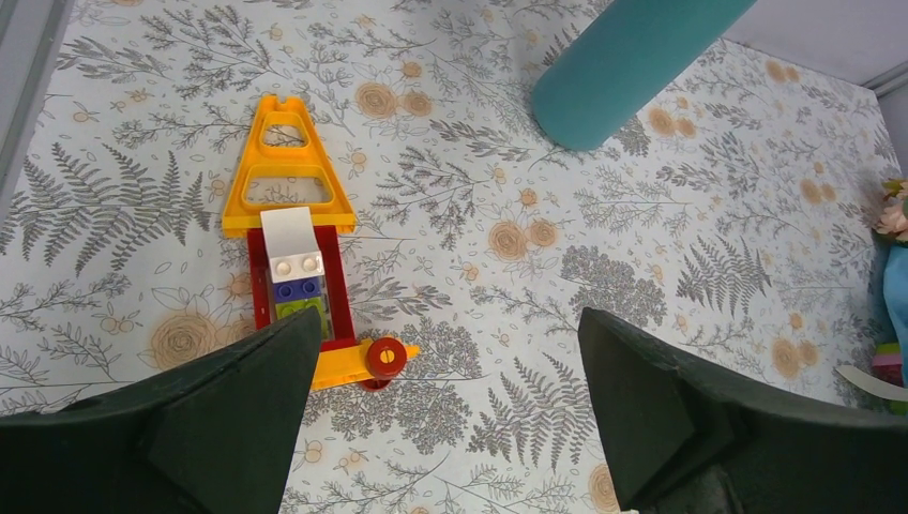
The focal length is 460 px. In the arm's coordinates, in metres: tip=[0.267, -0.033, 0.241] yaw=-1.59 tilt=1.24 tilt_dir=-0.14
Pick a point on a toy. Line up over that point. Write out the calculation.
Toy: pixel (291, 230)
Where the gripper would land: (359, 375)
Error right in the picture ≈ -0.055 m
Error up in the picture ≈ 0.090 m
Picture right, in the arm's axes = (cos(yaw), sin(yaw)) = (cos(-1.59), sin(-1.59)) = (-0.019, -1.000)
Picture up, in the arm's axes = (-sin(yaw), cos(yaw)) = (1.000, -0.019)
Move = error right * picture right + error up * picture up = -0.055 * (-0.019, -1.000) + 0.090 * (1.000, -0.019) = (0.091, 0.053) m
Goal = tip + move = (0.267, -0.033) + (0.091, 0.053) = (0.358, 0.020) m
Distance to move = sqrt(0.091^2 + 0.053^2) = 0.105 m
Lined up already (within 0.02 m)? 0.105 >= 0.02, so no
